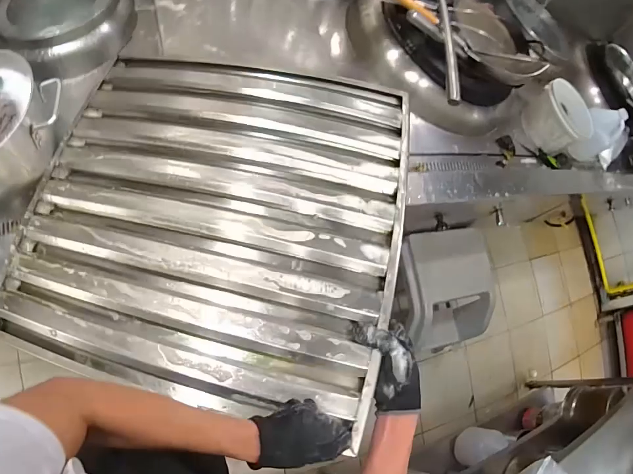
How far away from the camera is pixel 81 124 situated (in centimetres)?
70.1

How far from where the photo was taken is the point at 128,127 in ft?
2.258

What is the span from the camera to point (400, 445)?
1.585ft

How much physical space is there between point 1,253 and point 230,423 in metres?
0.549

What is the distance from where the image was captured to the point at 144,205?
61.4 centimetres

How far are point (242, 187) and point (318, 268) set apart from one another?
0.181m

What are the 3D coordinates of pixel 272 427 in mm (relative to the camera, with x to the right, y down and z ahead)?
(-45, 225, 440)

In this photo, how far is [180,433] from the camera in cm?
36.4

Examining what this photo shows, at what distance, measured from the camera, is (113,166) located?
2.118 feet

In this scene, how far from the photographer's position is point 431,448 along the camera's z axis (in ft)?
4.944

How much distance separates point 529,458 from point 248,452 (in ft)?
3.683

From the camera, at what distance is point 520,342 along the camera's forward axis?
6.164 feet

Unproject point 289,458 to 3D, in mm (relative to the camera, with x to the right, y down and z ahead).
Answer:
(-22, 267, 438)

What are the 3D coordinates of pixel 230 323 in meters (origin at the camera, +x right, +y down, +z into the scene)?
(-0.118, 0.121, 0.543)

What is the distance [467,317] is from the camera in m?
1.397
